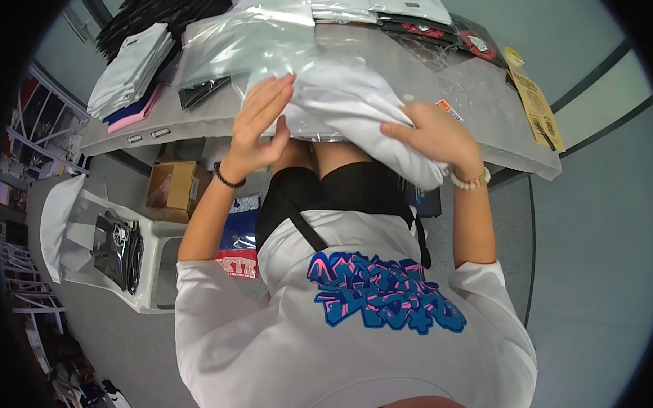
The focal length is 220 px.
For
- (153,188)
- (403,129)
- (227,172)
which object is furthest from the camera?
(153,188)

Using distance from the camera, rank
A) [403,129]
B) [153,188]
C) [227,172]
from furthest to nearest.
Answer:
[153,188]
[227,172]
[403,129]

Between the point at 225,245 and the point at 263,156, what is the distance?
80.8 centimetres

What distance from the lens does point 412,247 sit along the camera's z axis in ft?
1.427

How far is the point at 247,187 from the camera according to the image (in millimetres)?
1066

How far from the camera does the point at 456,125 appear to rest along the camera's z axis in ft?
0.683

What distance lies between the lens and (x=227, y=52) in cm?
38.9

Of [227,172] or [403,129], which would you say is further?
[227,172]

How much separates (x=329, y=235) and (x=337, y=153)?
0.742ft

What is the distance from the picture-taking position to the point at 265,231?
50.7cm

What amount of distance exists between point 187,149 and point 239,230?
61.8 centimetres

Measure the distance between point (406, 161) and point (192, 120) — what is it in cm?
46.8

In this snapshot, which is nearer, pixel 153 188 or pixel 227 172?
pixel 227 172

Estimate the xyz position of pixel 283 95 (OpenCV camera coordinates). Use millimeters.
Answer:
(-42, -104, 191)

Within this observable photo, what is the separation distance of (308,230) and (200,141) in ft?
3.576

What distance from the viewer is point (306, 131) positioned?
388 millimetres

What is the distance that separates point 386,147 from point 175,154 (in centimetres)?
123.7

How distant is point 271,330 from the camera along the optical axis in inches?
6.98

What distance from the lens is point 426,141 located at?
228 millimetres

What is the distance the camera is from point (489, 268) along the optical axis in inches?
10.09

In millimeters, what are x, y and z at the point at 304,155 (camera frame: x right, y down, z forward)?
(-59, -126, 573)

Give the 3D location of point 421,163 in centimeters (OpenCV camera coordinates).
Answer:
(12.2, -5.3, 26.4)
